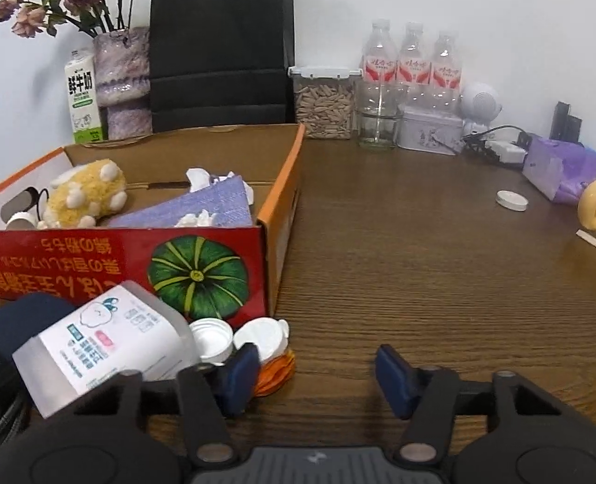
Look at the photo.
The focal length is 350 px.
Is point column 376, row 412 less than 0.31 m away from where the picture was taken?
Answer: Yes
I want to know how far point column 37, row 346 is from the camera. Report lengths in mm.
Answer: 128 mm, roughly.
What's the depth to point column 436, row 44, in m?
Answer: 0.535 m from the camera.
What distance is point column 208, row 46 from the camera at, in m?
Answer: The camera is 0.510 m from point column 208, row 46.
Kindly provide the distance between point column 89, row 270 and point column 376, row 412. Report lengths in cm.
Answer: About 18.3 cm apart.
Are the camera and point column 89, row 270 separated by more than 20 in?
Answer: No
